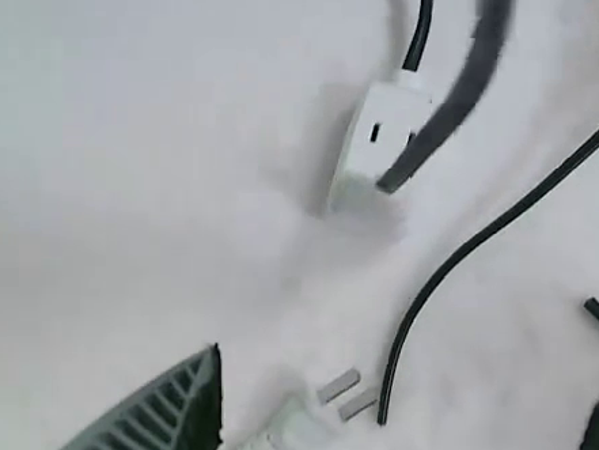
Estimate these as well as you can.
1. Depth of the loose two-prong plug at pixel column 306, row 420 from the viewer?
roughly 0.213 m
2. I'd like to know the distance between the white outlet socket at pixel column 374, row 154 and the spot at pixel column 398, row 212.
roughly 0.025 m
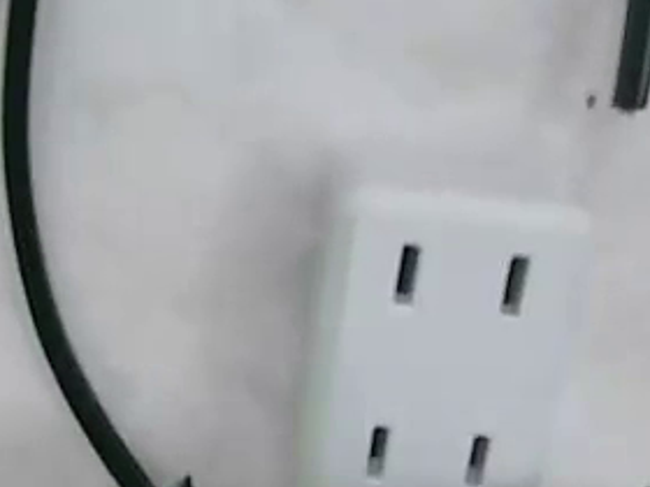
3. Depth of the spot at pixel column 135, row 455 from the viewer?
roughly 0.154 m
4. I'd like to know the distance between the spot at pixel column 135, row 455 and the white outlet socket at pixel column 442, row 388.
roughly 0.047 m
